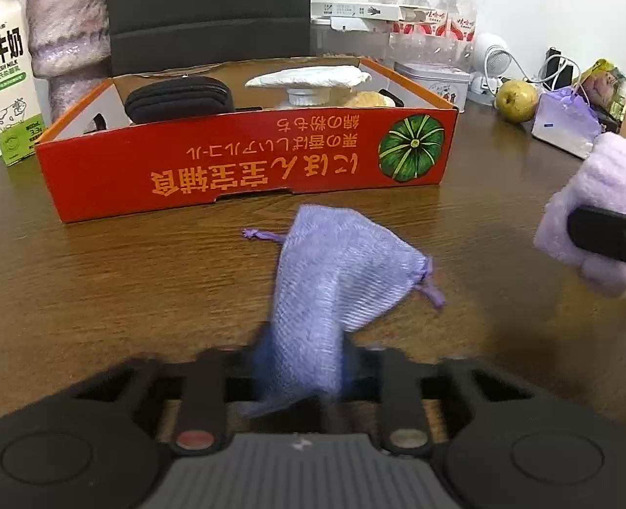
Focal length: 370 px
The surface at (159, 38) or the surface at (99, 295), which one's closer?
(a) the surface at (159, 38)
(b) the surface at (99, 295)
(b)
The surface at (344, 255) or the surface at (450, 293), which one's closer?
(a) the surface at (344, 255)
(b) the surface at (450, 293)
(a)
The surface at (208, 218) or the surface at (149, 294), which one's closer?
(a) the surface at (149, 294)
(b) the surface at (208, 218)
(a)
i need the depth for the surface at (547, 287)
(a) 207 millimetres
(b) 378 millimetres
(a)
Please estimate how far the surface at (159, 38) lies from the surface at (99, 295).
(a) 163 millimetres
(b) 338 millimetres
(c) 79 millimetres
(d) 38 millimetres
(b)
